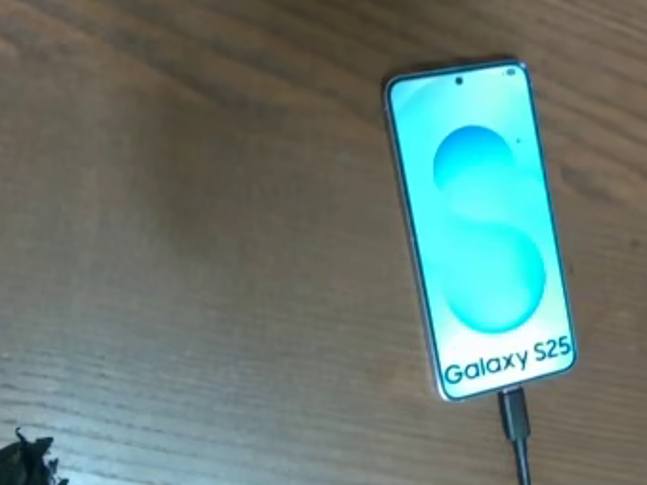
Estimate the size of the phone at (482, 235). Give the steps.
True span ≈ 14.4 cm
Edges: (453, 68), (509, 384)
Apparent span = √((509 - 453)² + (384 - 68)²) = 321 px
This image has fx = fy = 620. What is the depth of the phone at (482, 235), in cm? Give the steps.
Depth = focal length × true span / apparent span = 620 × 14.4 / 321 = 27.8 cm
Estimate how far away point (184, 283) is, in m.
0.25
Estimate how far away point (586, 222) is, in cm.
30.1
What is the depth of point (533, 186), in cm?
28.3
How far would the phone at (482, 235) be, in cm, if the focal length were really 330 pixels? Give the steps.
Depth = focal length × true span / apparent span = 330 × 14.4 / 321 = 14.8 cm
